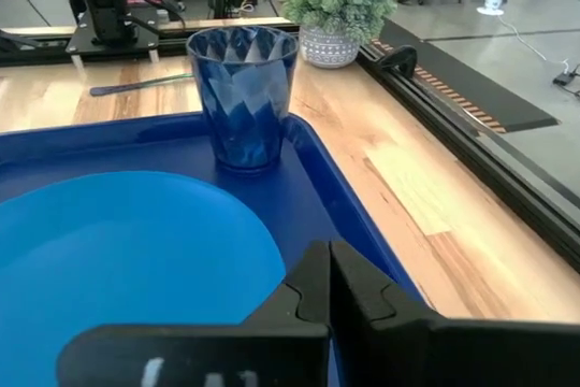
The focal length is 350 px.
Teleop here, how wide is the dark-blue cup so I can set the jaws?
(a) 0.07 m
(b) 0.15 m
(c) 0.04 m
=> a
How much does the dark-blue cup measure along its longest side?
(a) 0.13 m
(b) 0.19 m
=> a
